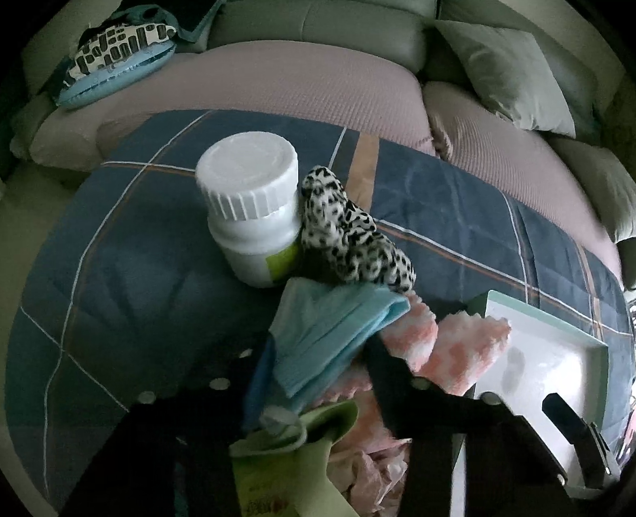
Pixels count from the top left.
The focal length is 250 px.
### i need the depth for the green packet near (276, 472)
about 8 centimeters

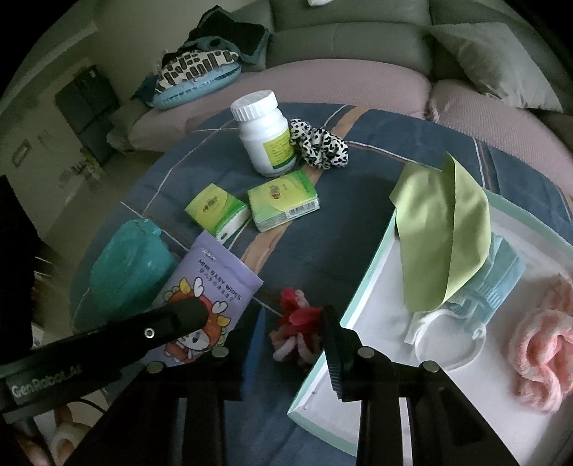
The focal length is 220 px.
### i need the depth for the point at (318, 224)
about 20 centimeters

